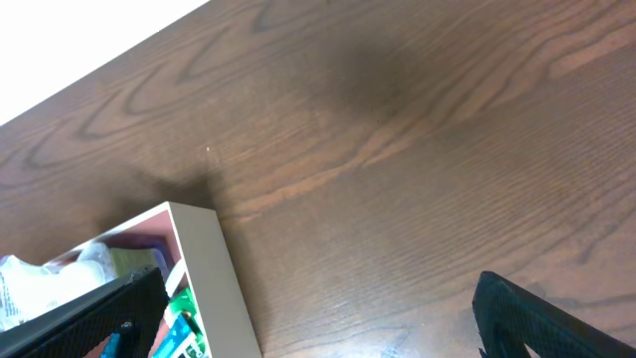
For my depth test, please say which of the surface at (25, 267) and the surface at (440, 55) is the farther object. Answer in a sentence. It would be the surface at (440, 55).
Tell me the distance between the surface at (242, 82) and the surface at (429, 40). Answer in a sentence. The distance is about 25.0 cm.
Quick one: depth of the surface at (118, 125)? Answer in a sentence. That's 49.4 cm.
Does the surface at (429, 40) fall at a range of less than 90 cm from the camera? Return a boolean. true
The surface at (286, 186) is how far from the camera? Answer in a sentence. Its depth is about 40.2 cm.
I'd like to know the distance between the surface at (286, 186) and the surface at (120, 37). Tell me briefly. Straight line: 36.8 cm.
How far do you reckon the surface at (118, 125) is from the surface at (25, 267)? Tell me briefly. Estimated: 27.4 cm.
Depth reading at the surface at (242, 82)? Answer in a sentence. It's roughly 45.0 cm from the lens.
